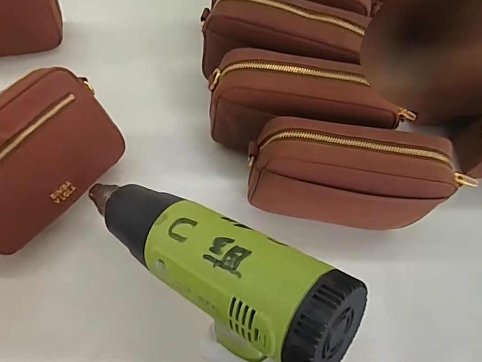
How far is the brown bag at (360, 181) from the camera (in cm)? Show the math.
Opposite edges: (248, 155), (474, 183)
Actual size: about 23.2 cm
Size in pixels = sqrt((474 - 248)^2 + (183 - 155)^2) = 228 px
Focal length: about 390 px
Distance from the camera = focal length * actual size / size in pixels = 390 * 23.2 / 228 = 39.7 cm
